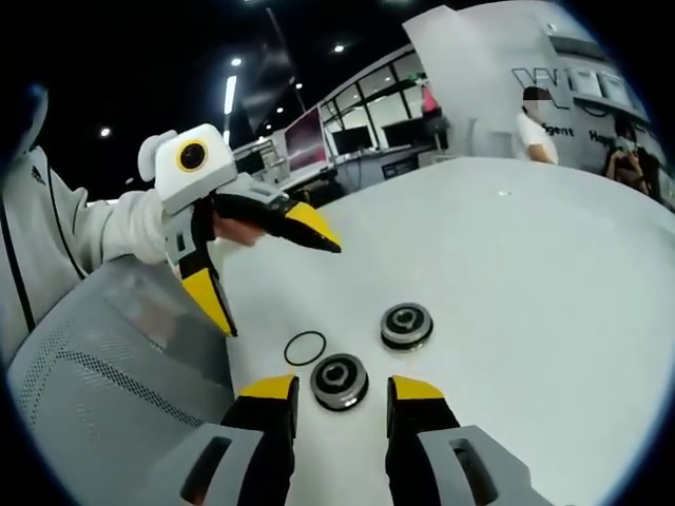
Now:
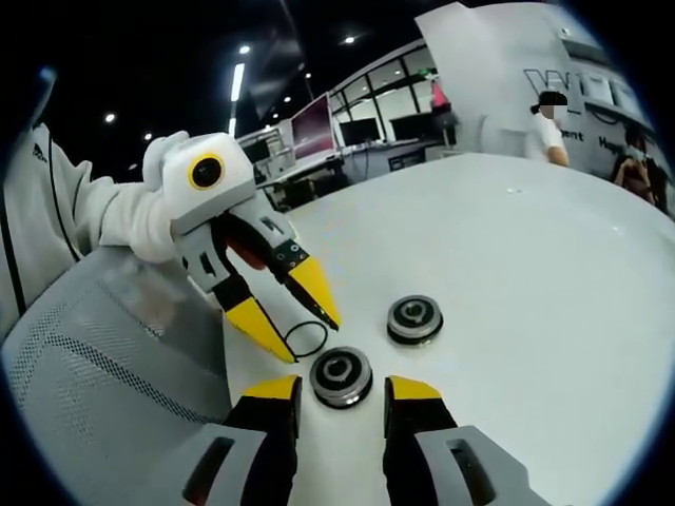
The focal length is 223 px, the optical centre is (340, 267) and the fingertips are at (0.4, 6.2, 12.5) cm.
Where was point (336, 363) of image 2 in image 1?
[334, 369]
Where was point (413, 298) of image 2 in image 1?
[405, 306]
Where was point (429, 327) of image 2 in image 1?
[420, 332]
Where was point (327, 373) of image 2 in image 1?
[326, 378]
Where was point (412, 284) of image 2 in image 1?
[405, 290]
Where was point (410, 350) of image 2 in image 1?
[403, 354]
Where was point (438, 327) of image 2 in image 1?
[428, 332]
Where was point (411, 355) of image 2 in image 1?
[405, 359]
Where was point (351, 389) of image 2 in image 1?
[348, 392]
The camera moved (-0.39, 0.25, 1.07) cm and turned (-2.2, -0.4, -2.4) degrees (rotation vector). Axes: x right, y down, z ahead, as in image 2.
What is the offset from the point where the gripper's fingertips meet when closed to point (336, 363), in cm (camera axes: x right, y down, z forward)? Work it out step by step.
Same point in image 1: (334, 369)
Lens distortion: small
Without the rotation = (334, 369) rotated by (2.2, 0.4, 2.4) degrees = (332, 359)
Parallax in x = 332 − 336 = -4 px, too small to triangulate
Depth by eye ≈ 14.0 cm
Right of the camera ≈ -0.2 cm
Down from the camera ≈ 6.4 cm
From the fingertips = (right, down, depth) − fingertips = (-0.2, 6.4, 14.0) − (0.4, 6.2, 12.5) = (-0.6, 0.2, 1.5) cm
Would the fingertips close on that exact spot? maybe
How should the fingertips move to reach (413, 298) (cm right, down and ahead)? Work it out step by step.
Same point in image 1: (405, 306)
Lens distortion: small
Without the rotation = (405, 306) rotated by (2.2, 0.4, 2.4) degrees = (405, 300)
Parallax in x = 405 − 413 = -8 px, too small to triangulate
Depth by eye ≈ 17.1 cm
Right of the camera ≈ 5.9 cm
Down from the camera ≈ 2.5 cm
From the fingertips = (right, down, depth) − fingertips = (5.9, 2.5, 17.1) − (0.4, 6.2, 12.5) = (5.5, -3.7, 4.6) cm
Would the fingertips close on that exact spot? no
